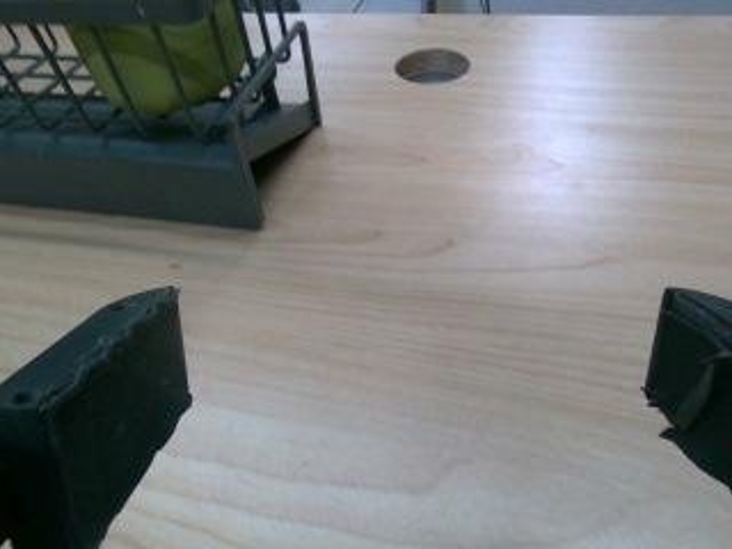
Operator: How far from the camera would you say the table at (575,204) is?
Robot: 23.3 cm.
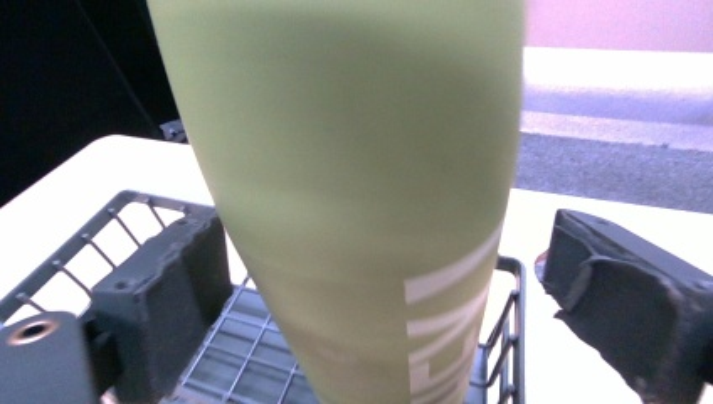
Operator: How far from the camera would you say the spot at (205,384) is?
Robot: 23.8 cm.
